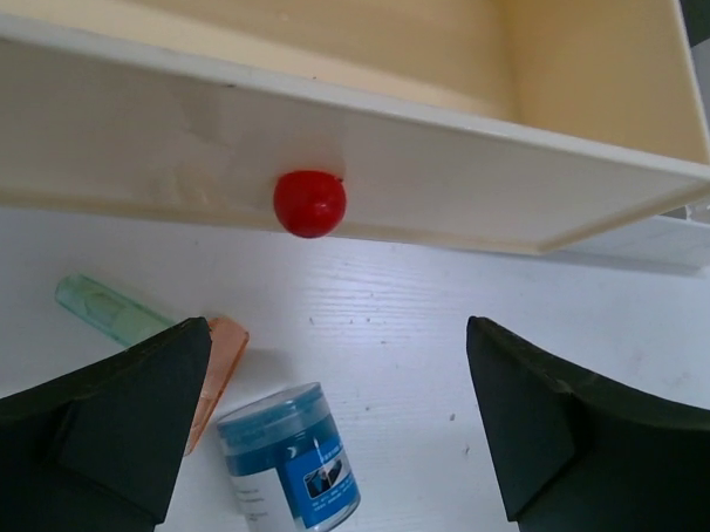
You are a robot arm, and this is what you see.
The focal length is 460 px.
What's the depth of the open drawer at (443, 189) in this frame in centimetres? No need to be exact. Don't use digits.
Thirteen centimetres.
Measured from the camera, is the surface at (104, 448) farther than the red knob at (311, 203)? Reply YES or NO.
NO.
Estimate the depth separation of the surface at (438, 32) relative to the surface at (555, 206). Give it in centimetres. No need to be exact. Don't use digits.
Six centimetres.
